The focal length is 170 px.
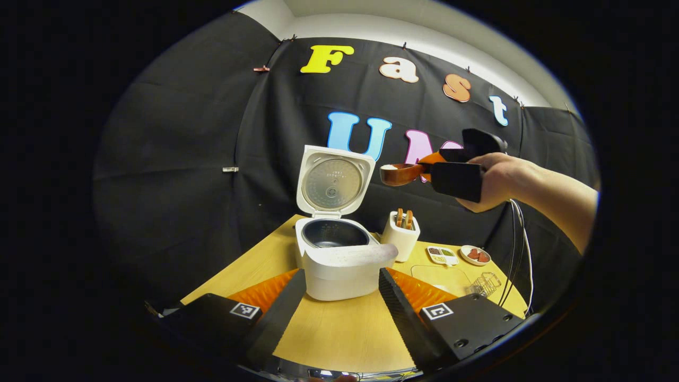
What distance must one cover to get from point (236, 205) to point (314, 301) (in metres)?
0.811

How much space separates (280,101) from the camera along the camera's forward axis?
30.57 inches

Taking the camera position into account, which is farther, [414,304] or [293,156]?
[293,156]

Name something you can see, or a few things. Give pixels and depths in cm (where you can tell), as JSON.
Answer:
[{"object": "open white rice cooker", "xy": [339, 260], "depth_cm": 32.0}, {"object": "reddish-brown wooden spoon", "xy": [401, 173]}, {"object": "divided dish", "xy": [442, 255], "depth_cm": 65.6}]

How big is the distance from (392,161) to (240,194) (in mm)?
892

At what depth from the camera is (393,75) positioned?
71.2cm

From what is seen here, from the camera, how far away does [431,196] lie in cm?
84.6

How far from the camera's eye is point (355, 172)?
1.792 ft

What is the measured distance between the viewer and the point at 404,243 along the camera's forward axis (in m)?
0.589

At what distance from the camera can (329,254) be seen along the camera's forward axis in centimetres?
33.2

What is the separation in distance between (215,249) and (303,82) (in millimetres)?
1224

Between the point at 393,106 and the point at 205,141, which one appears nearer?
the point at 205,141

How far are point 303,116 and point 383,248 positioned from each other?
0.831 meters

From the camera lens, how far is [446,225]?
860mm

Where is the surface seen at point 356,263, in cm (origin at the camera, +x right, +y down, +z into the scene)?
(3.1, 15.7, 32.0)

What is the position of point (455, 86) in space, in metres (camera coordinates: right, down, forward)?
(0.716, -0.773, 0.652)

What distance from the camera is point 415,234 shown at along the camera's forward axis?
1.894ft

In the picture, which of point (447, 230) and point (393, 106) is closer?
point (393, 106)
